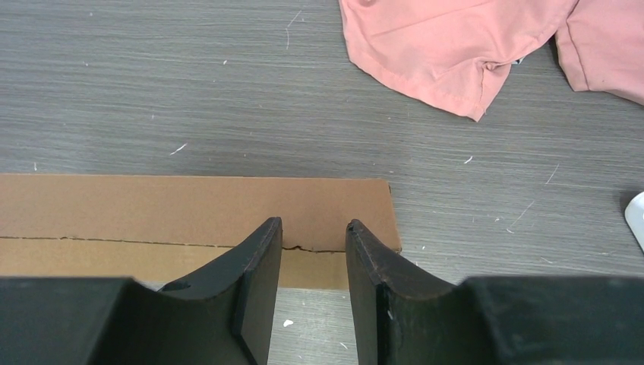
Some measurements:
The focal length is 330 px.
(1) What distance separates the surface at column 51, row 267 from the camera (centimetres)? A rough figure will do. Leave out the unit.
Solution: 19
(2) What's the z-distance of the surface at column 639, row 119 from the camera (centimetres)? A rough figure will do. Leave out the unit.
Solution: 37
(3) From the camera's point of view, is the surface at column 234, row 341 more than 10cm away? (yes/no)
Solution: no
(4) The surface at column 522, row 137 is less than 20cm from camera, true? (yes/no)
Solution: no
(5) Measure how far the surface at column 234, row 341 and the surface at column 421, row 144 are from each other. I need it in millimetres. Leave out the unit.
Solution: 348
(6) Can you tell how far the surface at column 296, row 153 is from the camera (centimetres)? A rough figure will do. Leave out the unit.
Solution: 39
